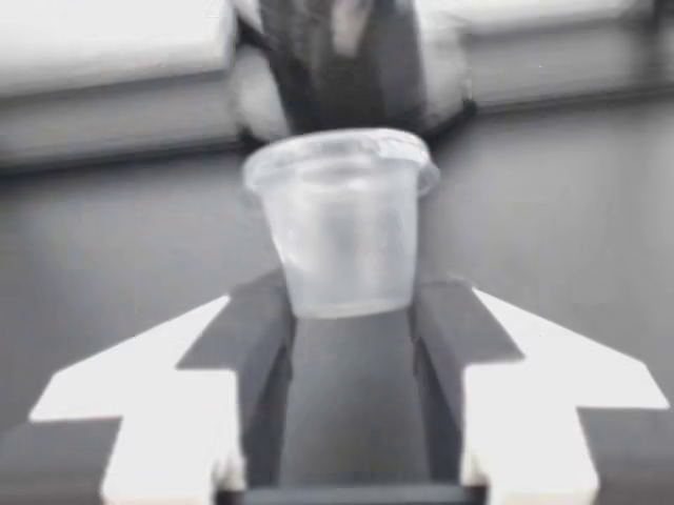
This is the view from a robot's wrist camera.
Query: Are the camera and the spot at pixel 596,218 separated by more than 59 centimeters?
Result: No
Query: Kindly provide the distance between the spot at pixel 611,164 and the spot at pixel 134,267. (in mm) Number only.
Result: 329
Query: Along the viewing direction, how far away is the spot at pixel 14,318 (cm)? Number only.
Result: 41.5
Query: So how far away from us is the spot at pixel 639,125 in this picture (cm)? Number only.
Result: 49.9
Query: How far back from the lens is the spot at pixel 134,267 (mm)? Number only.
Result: 439
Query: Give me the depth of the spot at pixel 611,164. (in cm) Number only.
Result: 46.2
